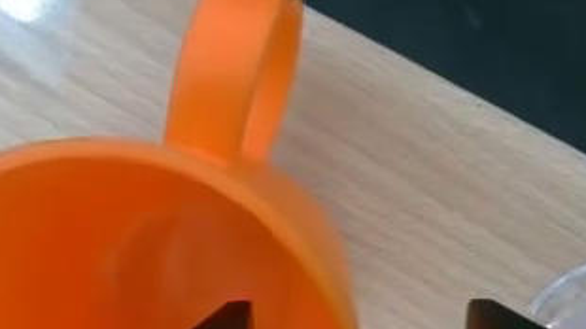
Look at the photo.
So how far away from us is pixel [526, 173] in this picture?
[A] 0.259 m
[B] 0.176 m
B
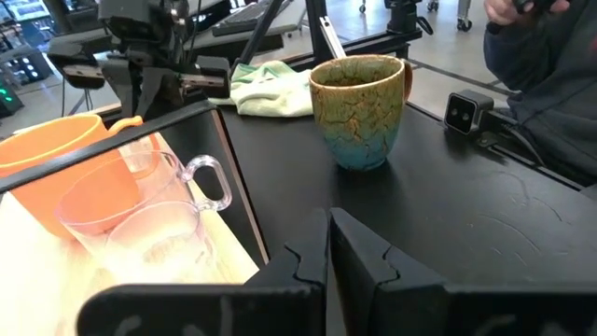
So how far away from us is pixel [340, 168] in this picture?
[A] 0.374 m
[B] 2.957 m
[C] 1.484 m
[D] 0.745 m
A
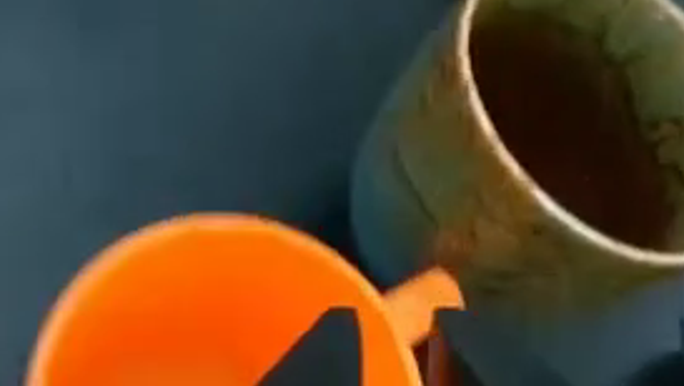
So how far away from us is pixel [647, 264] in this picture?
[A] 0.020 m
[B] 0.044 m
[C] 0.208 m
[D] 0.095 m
C
